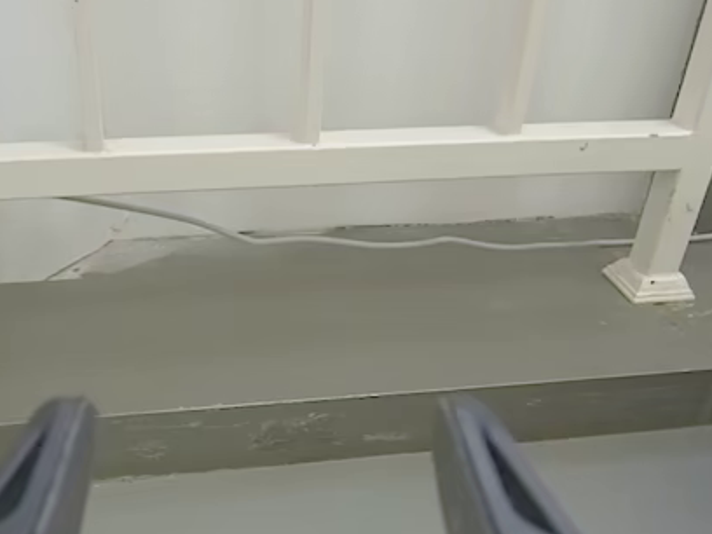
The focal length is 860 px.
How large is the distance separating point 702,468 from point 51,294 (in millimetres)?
646

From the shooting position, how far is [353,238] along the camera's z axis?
39.32 inches

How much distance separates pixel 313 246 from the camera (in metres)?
0.979

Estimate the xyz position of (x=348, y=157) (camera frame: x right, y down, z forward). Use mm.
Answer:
(-9, -94, 765)

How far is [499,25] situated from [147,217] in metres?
0.444

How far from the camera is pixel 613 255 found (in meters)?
1.010

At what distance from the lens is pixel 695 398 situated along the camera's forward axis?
2.755 feet

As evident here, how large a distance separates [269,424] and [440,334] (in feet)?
0.665

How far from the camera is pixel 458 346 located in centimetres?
82.4

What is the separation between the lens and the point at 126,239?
949 millimetres

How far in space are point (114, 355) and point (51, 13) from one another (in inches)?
13.64

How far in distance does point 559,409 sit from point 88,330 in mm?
446

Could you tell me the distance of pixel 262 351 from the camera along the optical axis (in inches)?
30.96

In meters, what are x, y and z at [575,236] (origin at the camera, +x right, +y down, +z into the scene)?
(0.247, -0.032, 1.038)

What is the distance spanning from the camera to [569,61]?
105.8 cm

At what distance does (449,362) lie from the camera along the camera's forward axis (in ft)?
2.613

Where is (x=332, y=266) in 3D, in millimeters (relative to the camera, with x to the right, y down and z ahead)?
(-28, -1, 944)
